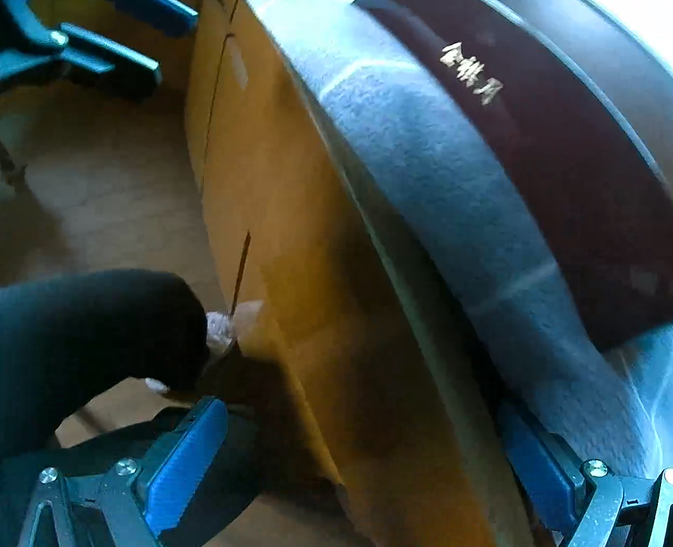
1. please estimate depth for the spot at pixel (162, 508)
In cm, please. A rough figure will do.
around 6 centimeters
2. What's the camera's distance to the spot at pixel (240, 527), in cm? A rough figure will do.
around 55 centimeters
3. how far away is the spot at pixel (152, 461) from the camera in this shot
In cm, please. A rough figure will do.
around 7 centimeters
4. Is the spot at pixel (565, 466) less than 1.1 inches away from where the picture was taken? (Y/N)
N
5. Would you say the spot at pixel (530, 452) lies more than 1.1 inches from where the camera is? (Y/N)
Y
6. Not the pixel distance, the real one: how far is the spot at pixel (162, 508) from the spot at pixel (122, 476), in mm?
around 14 millimeters
